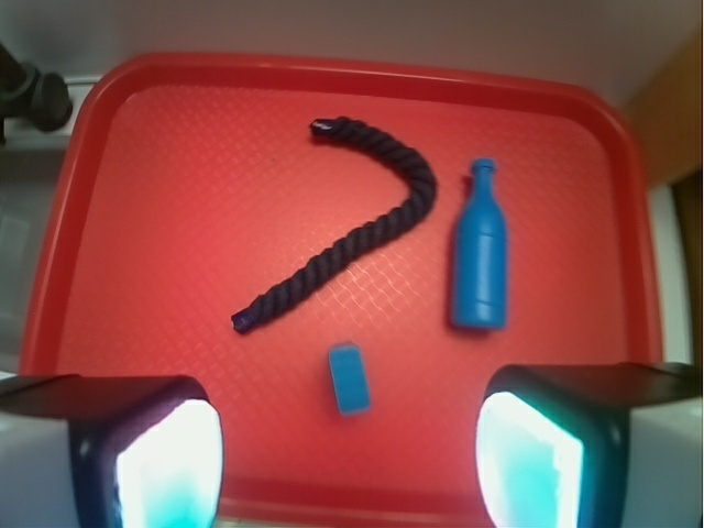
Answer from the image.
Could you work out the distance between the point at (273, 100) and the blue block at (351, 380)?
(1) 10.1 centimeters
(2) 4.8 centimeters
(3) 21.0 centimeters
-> (3)
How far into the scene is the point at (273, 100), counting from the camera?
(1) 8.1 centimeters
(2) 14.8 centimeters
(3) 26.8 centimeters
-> (3)
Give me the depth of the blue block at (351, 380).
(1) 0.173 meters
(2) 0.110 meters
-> (1)
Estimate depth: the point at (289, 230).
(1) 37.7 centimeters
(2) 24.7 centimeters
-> (2)
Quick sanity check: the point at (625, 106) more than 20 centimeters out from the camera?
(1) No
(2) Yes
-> (2)
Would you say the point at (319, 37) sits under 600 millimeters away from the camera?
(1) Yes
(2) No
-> (1)
